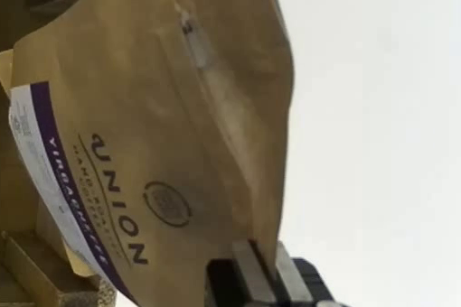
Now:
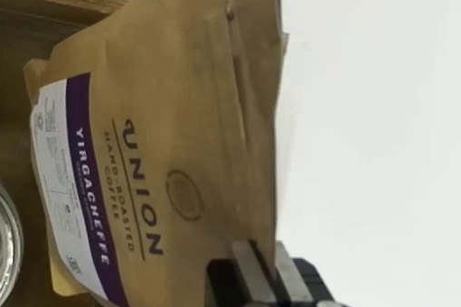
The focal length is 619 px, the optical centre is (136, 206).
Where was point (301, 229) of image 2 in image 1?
hidden
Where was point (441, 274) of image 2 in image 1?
[355, 207]
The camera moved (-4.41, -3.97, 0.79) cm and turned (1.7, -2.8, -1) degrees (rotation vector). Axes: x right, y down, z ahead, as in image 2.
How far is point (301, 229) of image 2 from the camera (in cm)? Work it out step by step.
Match in image 1: hidden, so can't triangulate
Estimated depth ≈ 50.2 cm
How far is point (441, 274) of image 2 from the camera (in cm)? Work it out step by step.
Match in image 1: (355, 207)
Lens distortion: small
Corrected for the turn = (355, 207) rotated by (-1.7, 2.8, 1) degrees = (390, 230)
Shift in x = 390 - 441 = -51 px
Pixels from centre = 390 - 136 = 254 px
Depth = (focal length × move right - pixels from centre × move ahead) / shift = (619 × (-4.41) - 254 × 0.79) / (-51) = (-2729.79 - 200.66) / (-51) = -2930.45 / (-51) = 57.5 cm
